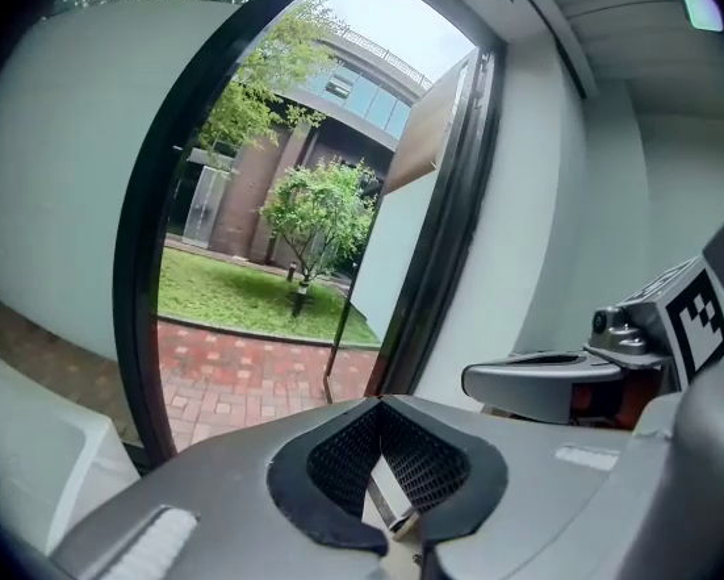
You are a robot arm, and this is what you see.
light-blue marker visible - no
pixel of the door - (402, 201)
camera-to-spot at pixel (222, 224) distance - 18.1ft
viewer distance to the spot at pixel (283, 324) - 8.1ft
